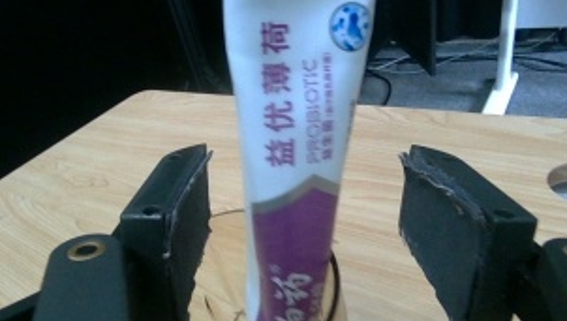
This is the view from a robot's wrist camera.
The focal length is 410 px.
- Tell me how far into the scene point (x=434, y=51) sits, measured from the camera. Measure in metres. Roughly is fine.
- 1.58 m.
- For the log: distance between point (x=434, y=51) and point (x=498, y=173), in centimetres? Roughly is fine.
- 140 cm.
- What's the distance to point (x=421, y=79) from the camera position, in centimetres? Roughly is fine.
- 182 cm.
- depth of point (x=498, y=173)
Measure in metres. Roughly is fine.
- 0.31 m.
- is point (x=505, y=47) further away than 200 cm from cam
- No.
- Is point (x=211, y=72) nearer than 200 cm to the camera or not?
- Yes.
